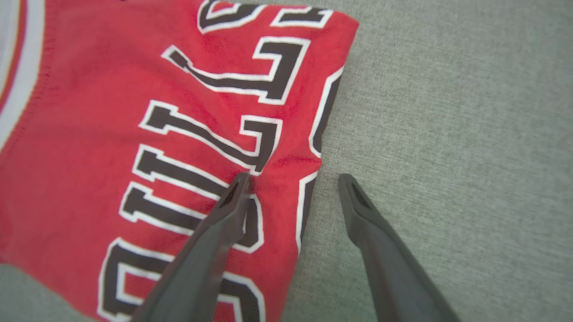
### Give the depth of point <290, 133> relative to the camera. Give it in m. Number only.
0.095

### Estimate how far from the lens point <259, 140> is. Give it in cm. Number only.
10.0

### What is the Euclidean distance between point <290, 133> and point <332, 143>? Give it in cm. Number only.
2.4

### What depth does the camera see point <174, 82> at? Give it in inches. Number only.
3.7

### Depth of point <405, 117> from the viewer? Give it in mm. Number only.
106

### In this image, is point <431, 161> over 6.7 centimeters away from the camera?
yes

